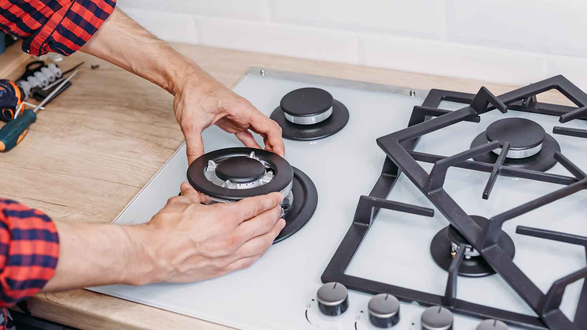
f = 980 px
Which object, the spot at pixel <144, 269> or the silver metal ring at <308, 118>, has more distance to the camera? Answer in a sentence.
The farther one is the silver metal ring at <308, 118>.
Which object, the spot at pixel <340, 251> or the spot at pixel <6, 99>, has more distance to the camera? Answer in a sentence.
The farther one is the spot at pixel <6, 99>.
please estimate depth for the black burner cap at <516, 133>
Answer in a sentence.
The depth is 1.20 m.
